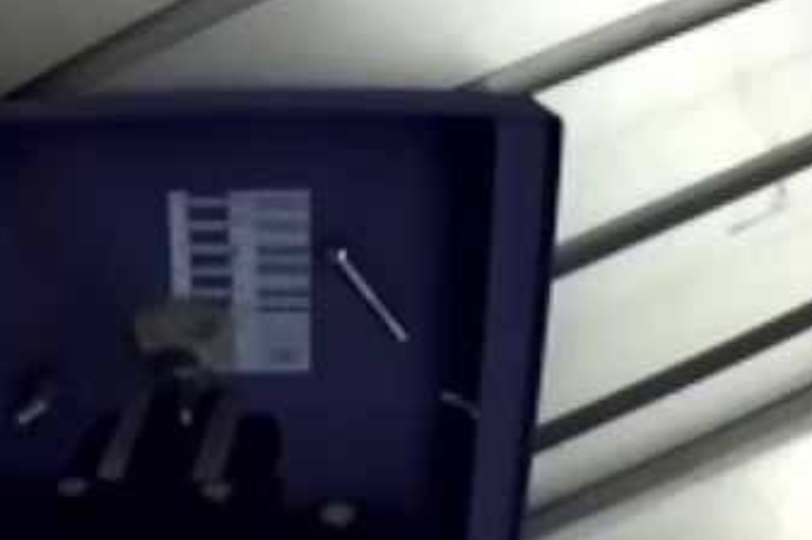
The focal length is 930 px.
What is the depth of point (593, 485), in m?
0.277
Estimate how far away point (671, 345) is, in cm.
25.8
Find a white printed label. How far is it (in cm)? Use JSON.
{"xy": [239, 230], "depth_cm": 23.4}
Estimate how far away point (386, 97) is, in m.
0.202
